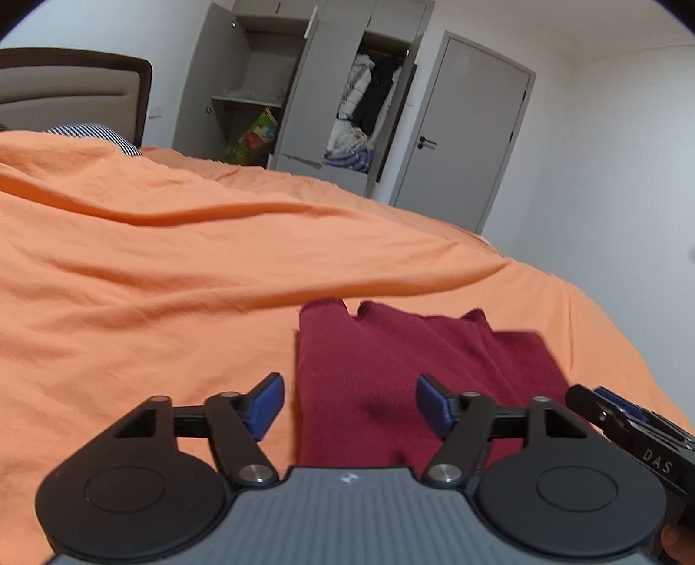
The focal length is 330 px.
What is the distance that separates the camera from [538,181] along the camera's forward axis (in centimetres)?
244.1

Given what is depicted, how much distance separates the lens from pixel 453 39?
195.2 cm

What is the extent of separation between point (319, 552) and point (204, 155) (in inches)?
130.19

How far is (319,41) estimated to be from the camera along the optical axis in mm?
2025

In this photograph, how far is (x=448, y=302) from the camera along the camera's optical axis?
18.81 inches

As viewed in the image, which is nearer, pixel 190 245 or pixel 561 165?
pixel 190 245

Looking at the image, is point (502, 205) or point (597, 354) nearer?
point (597, 354)

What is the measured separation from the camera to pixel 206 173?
1.272 meters

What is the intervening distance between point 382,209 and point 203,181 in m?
0.975

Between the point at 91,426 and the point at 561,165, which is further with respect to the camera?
the point at 561,165

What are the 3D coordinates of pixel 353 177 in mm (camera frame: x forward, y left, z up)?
(2603, -15, 1048)

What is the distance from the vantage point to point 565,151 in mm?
2047

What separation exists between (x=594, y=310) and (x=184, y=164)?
1783 millimetres

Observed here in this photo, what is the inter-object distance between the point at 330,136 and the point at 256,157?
711mm

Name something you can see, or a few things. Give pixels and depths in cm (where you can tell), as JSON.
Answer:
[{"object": "orange bed cover", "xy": [152, 283], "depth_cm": 28.0}, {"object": "dark red knit garment", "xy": [403, 370]}]

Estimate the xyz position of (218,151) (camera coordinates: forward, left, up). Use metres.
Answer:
(2.880, 1.394, 1.557)

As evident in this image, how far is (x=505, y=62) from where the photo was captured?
1.986 m

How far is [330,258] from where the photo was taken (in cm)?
44.5
